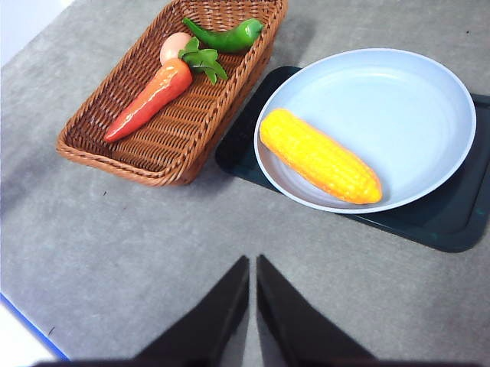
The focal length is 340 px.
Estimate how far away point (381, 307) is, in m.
0.268
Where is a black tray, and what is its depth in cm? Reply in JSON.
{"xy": [446, 219], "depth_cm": 28.5}
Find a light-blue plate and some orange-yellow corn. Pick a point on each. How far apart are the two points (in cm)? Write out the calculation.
Light-blue plate: pixel (393, 106), depth ≈ 35.3 cm
Orange-yellow corn: pixel (311, 153), depth ≈ 30.5 cm
Offset across the image ≈ 10.5 cm
Depth offset = 35.3 − 30.5 = 4.8 cm
Total distance = √(offset across the image² + depth offset²) = √(10.5² + 4.8²) = 11.5 cm
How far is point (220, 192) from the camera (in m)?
0.373
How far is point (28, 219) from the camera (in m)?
0.441
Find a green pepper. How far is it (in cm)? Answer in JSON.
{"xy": [239, 38], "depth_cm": 41.6}
